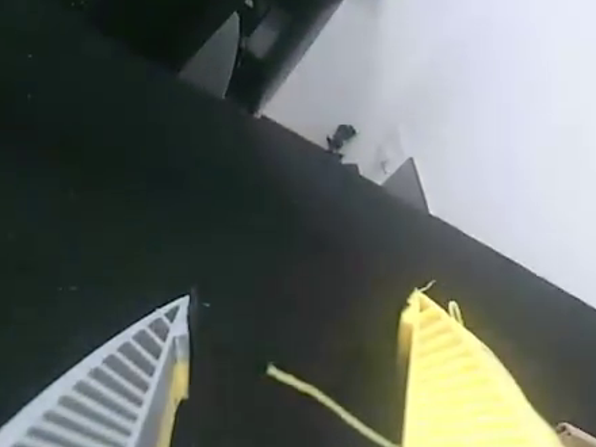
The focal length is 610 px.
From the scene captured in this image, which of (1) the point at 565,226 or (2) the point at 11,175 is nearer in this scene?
(2) the point at 11,175

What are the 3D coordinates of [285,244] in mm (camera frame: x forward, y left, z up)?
(403, 8, -14)

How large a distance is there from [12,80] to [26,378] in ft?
0.646

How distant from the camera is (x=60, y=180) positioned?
321 millimetres

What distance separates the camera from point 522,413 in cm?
9.3

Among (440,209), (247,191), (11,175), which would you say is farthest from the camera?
(440,209)

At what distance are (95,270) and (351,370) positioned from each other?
0.155 meters

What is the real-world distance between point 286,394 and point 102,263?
0.113m

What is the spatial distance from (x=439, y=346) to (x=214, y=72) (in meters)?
0.706

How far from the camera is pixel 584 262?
1040mm

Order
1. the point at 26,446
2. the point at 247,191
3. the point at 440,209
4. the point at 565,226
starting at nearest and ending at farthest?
the point at 26,446 → the point at 247,191 → the point at 565,226 → the point at 440,209

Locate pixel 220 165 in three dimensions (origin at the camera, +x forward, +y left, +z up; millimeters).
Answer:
(422, 54, 40)

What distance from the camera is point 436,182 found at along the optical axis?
156.3 cm

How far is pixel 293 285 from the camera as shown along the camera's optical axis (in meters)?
0.379

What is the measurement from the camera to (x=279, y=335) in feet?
1.119

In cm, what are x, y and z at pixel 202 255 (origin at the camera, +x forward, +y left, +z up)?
(34.8, 5.4, -1.8)

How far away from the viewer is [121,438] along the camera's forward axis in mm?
89

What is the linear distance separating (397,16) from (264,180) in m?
1.631

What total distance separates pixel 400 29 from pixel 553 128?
2.674 ft

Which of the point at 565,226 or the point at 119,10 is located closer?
the point at 119,10

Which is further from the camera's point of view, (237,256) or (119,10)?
(119,10)

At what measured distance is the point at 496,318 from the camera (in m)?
0.501

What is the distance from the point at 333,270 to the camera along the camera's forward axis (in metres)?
0.416
